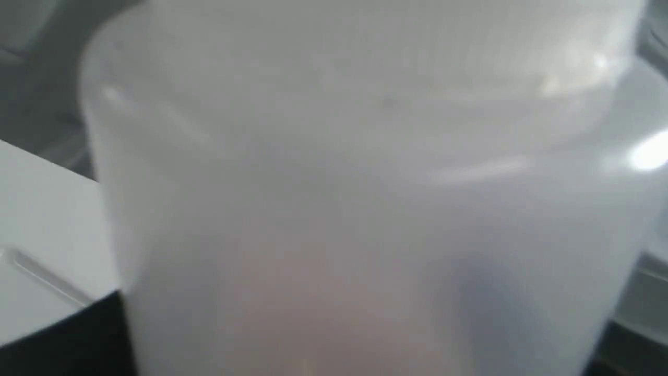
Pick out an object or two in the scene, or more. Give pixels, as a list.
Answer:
- bottle (366, 209)

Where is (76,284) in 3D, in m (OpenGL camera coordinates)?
(-0.247, -0.102, -0.449)

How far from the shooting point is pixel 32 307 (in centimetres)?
41.6

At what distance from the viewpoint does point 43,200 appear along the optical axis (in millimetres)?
529

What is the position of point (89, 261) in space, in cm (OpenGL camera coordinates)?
(-25.0, -8.5, -47.8)

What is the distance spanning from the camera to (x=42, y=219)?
1.659 feet

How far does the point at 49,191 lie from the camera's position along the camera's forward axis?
21.48 inches

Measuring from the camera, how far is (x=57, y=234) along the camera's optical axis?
1.620 feet

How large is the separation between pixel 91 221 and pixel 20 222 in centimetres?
6.6

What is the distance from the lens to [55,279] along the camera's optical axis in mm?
448

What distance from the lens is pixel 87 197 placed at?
0.56 meters

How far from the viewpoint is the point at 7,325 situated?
39.5 centimetres
